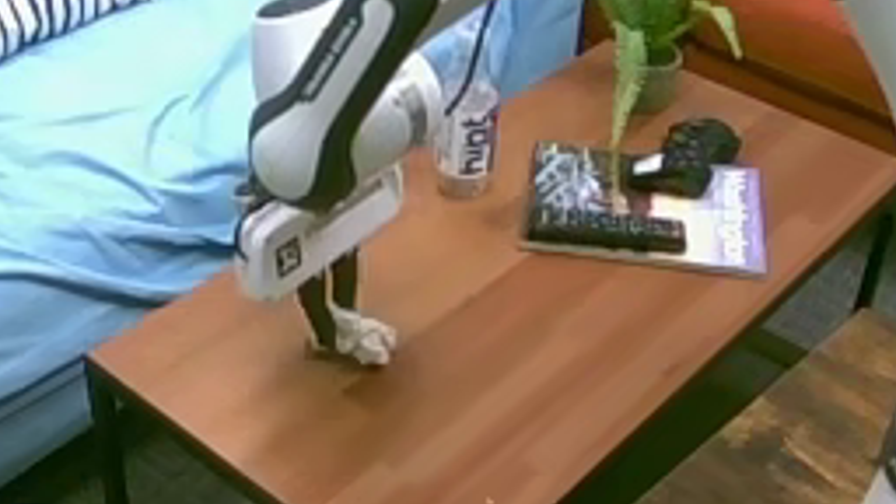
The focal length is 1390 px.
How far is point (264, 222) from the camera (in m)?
1.215
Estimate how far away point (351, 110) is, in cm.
103.0
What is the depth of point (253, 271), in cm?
121.8
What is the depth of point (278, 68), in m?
1.165
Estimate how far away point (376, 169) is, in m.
1.104
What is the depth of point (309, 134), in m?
1.058
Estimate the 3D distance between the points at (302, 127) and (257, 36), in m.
0.143
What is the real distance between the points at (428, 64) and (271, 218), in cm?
19.9
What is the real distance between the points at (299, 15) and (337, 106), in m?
0.143
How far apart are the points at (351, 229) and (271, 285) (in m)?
0.109
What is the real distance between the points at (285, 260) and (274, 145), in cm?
18.2
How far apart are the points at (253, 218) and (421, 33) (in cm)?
29.6
